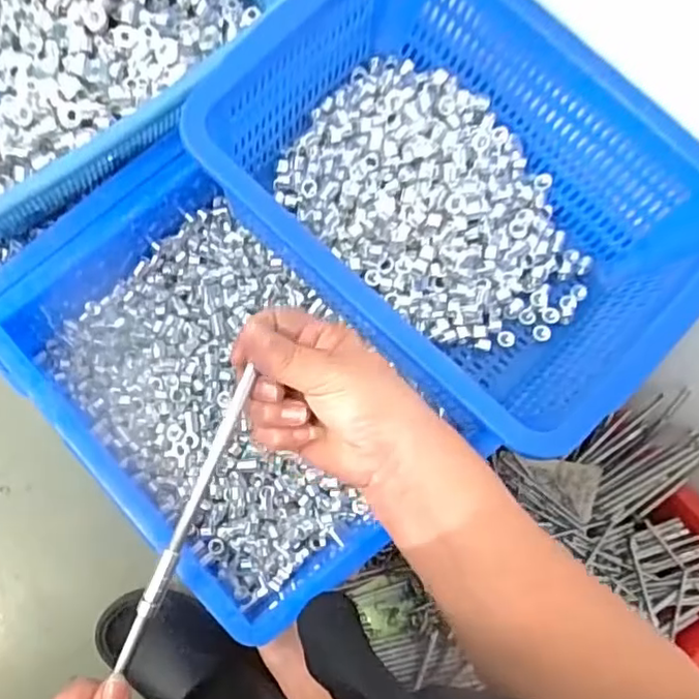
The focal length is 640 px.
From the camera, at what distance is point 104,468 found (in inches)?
16.55

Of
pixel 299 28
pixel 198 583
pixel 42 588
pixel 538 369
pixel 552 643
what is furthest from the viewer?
pixel 42 588

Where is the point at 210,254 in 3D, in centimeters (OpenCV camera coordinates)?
(-11.6, -7.2, 52.8)

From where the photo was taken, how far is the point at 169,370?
497 millimetres

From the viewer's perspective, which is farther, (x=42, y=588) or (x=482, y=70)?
(x=42, y=588)

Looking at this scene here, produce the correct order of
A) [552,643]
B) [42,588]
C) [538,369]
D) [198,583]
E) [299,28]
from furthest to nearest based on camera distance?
[42,588] → [538,369] → [299,28] → [198,583] → [552,643]

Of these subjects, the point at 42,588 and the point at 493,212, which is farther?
the point at 42,588

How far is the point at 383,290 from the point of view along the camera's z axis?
19.35 inches

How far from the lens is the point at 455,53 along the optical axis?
0.531 metres

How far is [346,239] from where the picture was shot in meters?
0.490

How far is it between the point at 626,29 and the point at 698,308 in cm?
35.7

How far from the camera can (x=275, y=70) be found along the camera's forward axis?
457 mm

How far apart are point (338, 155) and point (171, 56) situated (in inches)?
5.99

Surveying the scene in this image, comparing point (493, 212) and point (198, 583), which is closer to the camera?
point (198, 583)

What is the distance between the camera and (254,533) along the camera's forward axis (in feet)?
1.501

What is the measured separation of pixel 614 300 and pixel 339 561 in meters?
0.265

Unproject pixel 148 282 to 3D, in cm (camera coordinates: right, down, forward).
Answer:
(-16.5, -5.2, 51.4)

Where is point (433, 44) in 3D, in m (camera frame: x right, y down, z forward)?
(0.050, -0.208, 0.535)

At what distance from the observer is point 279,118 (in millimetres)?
494

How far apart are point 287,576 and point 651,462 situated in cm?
38.6

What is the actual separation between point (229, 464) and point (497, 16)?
1.155ft

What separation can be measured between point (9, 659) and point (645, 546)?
68.2 cm

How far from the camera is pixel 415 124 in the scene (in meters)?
0.506
